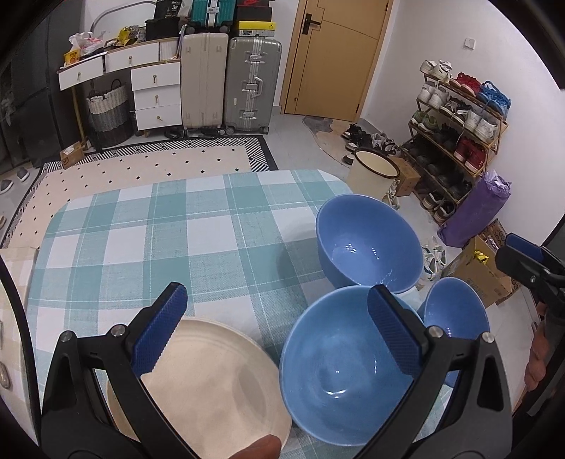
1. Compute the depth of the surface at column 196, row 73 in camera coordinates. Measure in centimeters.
128.0 centimeters
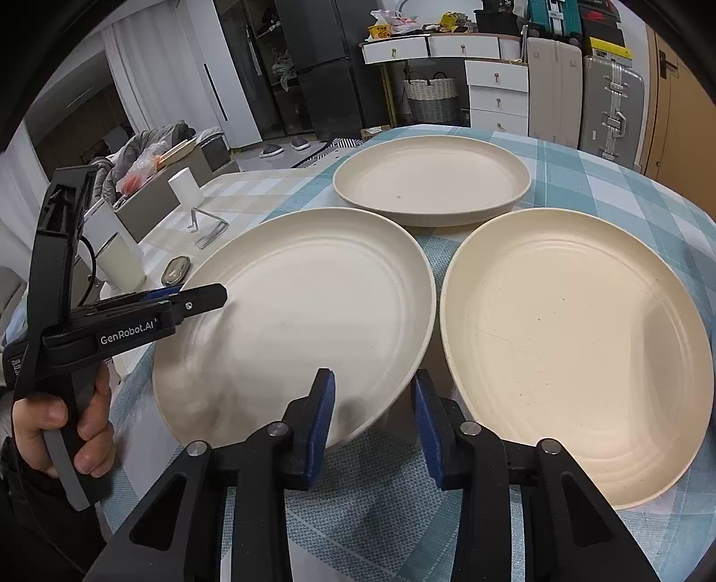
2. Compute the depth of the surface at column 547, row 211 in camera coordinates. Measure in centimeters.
17.2 centimeters
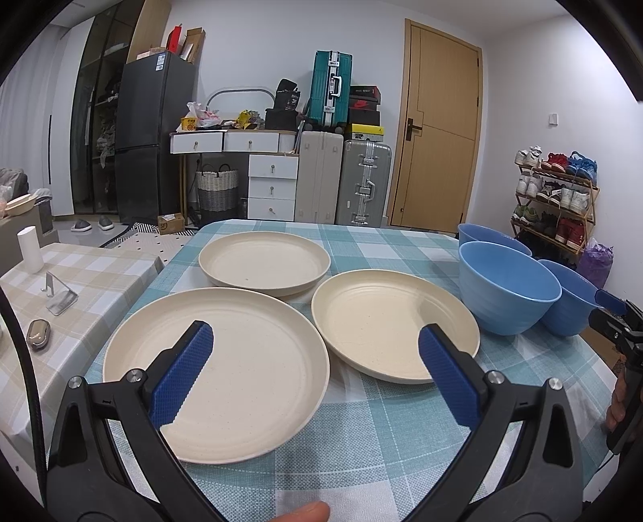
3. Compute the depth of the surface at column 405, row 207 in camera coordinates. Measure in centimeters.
270.1 centimeters
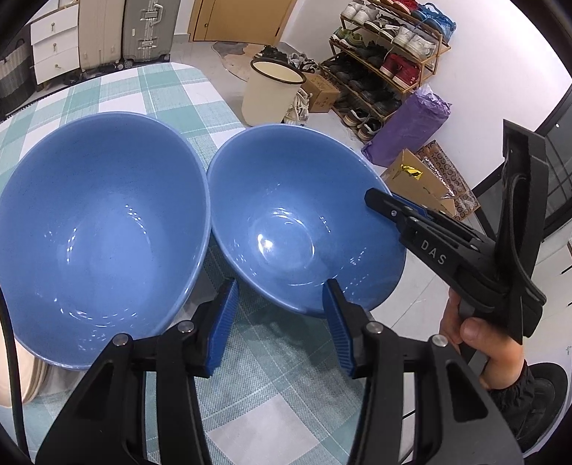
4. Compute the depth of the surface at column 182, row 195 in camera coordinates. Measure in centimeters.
16.8 centimeters
